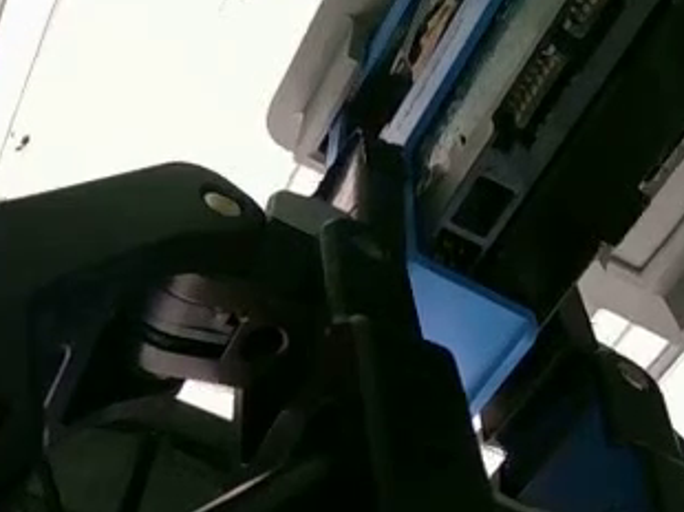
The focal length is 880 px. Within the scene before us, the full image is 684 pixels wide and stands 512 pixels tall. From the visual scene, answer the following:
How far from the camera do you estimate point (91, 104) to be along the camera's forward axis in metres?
0.287

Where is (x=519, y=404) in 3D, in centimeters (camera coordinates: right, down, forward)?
(2.6, 2.2, 12.6)

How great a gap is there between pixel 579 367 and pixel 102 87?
0.676ft

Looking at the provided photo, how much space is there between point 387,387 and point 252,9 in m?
0.205

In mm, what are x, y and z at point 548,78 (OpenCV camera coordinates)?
(28, -24, 116)

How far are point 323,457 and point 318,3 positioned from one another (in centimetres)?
20.5

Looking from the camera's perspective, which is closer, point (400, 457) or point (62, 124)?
point (400, 457)

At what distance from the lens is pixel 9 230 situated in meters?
0.089

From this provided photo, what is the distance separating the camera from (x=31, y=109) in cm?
28.8

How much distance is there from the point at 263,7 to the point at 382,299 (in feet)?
0.605

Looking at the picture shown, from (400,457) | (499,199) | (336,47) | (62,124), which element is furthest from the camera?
(62,124)

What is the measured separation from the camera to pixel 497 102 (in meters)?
0.122

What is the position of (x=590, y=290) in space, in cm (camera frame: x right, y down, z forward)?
(8.6, 1.2, 30.0)

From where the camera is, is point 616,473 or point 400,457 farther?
point 616,473

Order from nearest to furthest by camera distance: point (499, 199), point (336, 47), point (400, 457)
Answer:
point (400, 457) < point (499, 199) < point (336, 47)

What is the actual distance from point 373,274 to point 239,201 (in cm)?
2.0

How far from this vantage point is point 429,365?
0.093 metres

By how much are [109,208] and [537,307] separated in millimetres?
60

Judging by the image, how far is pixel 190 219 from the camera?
4.04 inches

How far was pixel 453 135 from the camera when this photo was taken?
134mm

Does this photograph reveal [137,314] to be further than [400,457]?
Yes

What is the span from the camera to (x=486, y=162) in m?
0.120

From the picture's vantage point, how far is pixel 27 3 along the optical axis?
0.893ft
